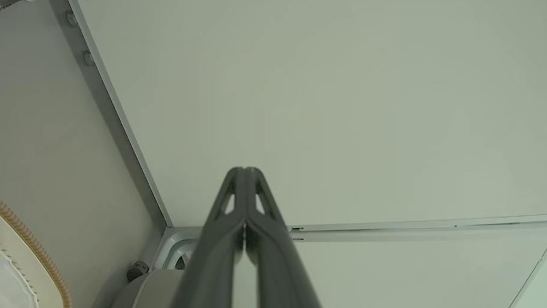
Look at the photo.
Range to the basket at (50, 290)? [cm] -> about 38 centimetres
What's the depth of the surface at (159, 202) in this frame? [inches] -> about 34 inches
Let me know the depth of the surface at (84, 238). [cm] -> about 62 centimetres
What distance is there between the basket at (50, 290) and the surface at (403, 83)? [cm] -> about 74 centimetres
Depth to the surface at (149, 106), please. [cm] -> about 68 centimetres
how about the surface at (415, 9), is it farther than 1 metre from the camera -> nope
